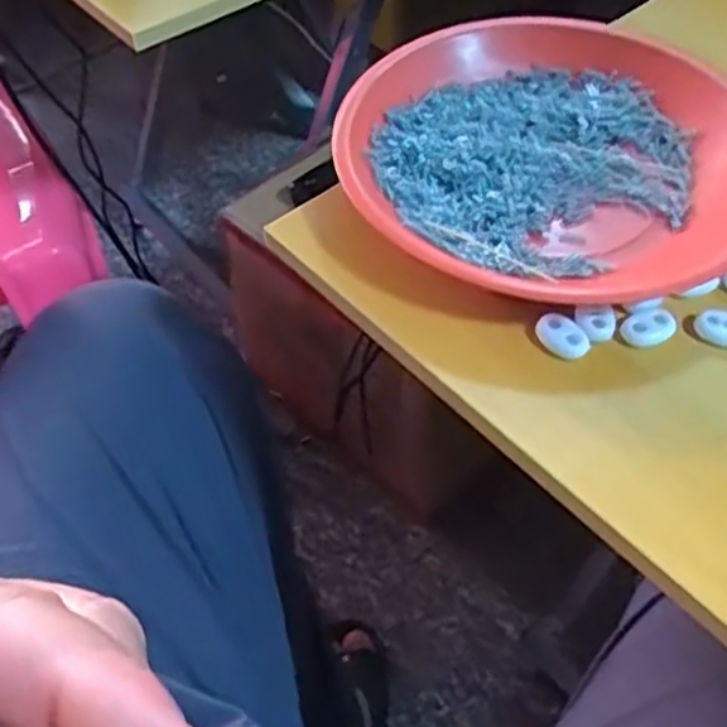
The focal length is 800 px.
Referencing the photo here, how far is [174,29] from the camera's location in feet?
1.567

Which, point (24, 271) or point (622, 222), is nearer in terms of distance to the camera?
point (622, 222)

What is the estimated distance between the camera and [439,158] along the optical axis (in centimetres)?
36.8

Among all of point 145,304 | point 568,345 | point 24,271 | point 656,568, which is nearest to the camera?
point 656,568

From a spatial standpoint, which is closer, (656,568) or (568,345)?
(656,568)

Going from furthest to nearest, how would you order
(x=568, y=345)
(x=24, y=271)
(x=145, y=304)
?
(x=24, y=271), (x=145, y=304), (x=568, y=345)

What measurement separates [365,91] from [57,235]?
41.2 centimetres

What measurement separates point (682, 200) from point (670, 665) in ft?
0.660

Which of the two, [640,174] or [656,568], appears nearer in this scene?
[656,568]

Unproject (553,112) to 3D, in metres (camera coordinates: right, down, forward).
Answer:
(0.094, -0.124, 0.394)

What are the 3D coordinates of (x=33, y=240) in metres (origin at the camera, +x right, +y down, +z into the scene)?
(-0.287, -0.107, 0.691)

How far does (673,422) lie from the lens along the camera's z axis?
30.1 cm

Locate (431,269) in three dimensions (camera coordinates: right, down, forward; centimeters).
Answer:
(2.8, -3.9, 33.3)

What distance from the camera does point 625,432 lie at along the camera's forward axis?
299mm

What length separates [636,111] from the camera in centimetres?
39.8

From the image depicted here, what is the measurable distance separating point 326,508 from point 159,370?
0.458 m

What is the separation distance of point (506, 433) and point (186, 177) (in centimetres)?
103.6

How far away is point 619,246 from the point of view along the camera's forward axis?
35.5cm

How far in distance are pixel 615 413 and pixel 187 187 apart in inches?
40.33

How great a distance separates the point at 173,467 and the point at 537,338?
22.9 cm

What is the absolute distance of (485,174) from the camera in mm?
366

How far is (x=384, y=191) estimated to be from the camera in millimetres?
352

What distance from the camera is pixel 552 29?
41.9cm
